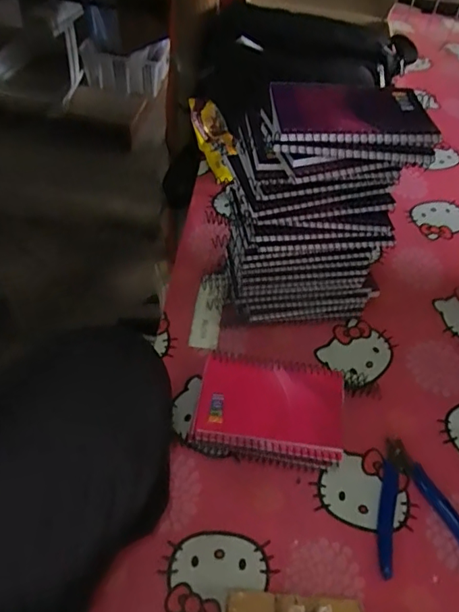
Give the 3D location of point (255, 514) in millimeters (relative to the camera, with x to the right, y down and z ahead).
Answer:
(22, 178, 445)

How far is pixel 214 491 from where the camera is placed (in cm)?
46.0

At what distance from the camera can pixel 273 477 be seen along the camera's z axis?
0.47 metres

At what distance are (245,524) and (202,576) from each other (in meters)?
0.05

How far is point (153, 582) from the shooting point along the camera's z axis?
413mm

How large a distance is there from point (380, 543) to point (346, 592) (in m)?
0.05

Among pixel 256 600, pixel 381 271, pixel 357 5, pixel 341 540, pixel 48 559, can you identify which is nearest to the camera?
pixel 48 559

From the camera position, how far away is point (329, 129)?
0.41 metres

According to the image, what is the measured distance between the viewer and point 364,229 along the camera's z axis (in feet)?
1.56

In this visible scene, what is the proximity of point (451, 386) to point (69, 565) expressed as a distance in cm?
40.1

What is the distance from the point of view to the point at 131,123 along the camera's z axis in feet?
6.93

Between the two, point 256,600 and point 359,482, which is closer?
point 256,600

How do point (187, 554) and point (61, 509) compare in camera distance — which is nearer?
point (61, 509)

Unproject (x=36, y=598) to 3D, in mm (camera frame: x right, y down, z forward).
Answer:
(-122, 185, 329)

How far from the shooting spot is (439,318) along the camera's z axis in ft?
1.97

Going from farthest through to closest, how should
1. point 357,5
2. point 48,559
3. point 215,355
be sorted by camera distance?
point 357,5, point 215,355, point 48,559

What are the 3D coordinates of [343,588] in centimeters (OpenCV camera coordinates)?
(9.1, 22.4, 41.5)

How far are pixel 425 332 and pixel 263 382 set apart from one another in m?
0.21

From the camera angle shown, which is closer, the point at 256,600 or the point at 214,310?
the point at 256,600

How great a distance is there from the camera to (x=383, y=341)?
0.57m

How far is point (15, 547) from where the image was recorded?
0.33 m

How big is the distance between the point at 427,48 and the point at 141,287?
105.7cm

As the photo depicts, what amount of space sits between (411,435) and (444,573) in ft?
0.39
